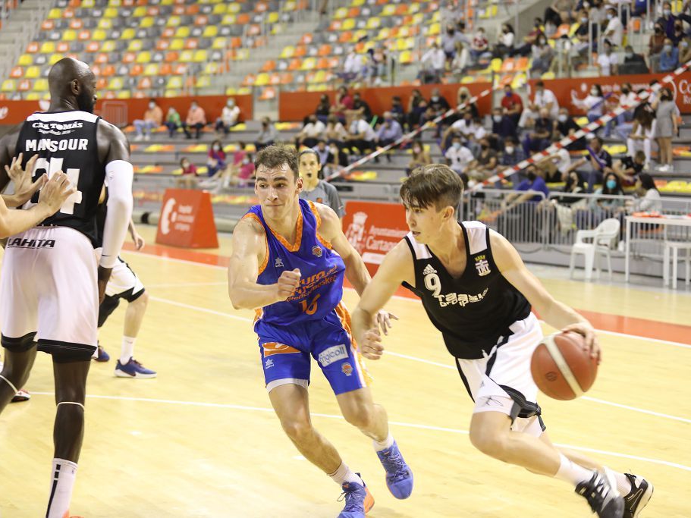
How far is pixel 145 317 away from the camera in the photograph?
10787mm

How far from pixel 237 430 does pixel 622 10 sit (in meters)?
15.1

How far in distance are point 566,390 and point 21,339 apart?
8.51ft

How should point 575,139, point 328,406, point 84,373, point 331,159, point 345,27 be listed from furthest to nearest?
point 345,27 > point 331,159 > point 575,139 > point 328,406 > point 84,373

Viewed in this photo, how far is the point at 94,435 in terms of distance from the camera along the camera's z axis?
6119 mm

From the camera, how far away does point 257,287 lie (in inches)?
163

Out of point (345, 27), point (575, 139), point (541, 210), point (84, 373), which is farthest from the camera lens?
point (345, 27)

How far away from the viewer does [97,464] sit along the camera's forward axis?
5.52 m

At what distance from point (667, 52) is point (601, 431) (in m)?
12.8

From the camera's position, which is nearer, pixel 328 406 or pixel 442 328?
pixel 442 328

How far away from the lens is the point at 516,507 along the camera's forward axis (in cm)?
479

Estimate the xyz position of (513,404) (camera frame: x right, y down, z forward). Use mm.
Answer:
(724, 629, 4113)

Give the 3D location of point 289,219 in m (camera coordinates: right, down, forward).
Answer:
(-0.28, -0.20, 4.74)

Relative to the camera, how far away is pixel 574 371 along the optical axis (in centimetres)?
387

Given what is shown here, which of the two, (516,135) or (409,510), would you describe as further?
(516,135)

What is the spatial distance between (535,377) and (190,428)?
10.0 ft

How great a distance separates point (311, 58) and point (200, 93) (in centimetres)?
382

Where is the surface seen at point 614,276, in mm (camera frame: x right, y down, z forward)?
(4067, 264, 14406)

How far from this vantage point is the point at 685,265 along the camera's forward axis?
13.6 m

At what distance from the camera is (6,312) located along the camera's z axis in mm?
4576

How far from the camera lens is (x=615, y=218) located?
14.0m

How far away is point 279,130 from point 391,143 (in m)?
4.68

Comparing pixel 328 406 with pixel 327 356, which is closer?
pixel 327 356
